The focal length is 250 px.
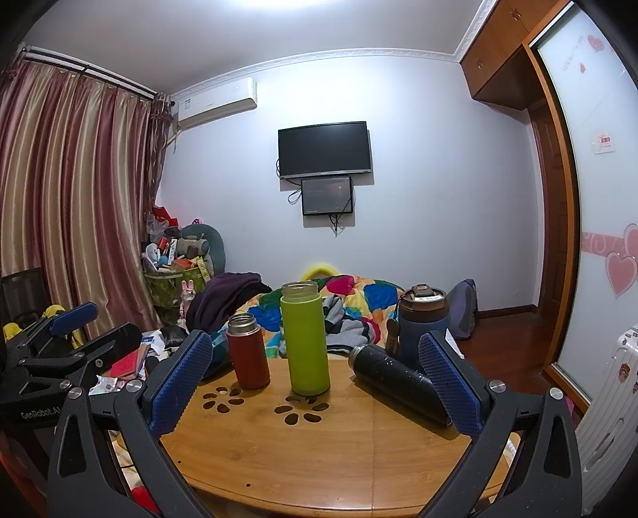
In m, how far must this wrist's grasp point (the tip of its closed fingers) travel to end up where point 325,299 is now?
0.811

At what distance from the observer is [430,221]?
1.830 meters

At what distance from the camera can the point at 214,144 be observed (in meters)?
2.013

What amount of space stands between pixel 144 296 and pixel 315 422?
2029mm

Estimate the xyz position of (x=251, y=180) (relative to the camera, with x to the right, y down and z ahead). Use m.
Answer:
(-0.539, -0.732, 2.017)

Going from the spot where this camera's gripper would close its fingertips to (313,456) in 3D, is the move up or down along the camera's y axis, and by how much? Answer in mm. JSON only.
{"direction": "down", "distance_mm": 192}

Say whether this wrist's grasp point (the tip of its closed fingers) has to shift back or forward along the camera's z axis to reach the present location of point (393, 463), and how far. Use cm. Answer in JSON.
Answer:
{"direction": "forward", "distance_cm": 7.2}

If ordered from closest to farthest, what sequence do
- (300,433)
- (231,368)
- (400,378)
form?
(300,433) → (400,378) → (231,368)

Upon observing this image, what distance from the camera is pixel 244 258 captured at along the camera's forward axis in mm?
2146

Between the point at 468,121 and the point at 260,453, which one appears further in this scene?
the point at 468,121

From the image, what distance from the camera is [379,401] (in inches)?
12.68

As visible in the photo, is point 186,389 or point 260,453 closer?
point 186,389

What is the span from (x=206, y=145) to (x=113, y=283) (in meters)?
1.519

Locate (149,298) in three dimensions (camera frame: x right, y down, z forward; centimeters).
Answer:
(-141.9, 29.1, 178.8)

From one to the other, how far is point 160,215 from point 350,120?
1.946 m

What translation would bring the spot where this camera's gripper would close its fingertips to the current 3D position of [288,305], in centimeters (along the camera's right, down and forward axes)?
(-3.6, 2.0, 21.3)

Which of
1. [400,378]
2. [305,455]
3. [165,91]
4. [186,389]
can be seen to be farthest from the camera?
[165,91]

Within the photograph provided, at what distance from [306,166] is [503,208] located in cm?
178.8

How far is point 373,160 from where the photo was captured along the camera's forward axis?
1827 mm

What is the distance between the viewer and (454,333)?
161.7cm

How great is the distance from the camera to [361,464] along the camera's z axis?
0.682 ft

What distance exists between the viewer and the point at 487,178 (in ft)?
5.464

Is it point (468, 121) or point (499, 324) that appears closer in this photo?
point (468, 121)

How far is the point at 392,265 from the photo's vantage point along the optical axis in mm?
1946

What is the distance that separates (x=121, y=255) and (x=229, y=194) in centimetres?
110.1

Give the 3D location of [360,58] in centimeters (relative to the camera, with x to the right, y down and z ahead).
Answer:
(43.5, -191.4, 165.7)

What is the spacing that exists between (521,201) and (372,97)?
1.667 m
